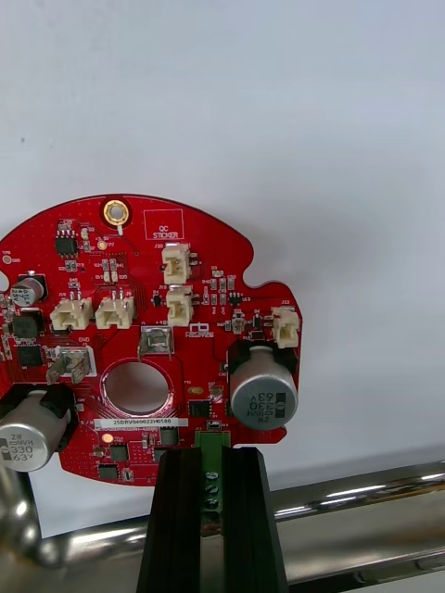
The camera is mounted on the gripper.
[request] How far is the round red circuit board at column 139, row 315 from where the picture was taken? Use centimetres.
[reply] 10.3
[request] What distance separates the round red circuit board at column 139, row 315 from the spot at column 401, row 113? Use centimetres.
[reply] 10.5
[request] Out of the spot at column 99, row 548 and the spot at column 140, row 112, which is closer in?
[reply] spot at column 140, row 112
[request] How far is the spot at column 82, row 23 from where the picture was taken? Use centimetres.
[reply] 9.4
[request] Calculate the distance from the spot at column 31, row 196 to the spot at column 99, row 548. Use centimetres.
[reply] 13.2
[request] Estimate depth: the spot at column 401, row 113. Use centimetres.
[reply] 11.6
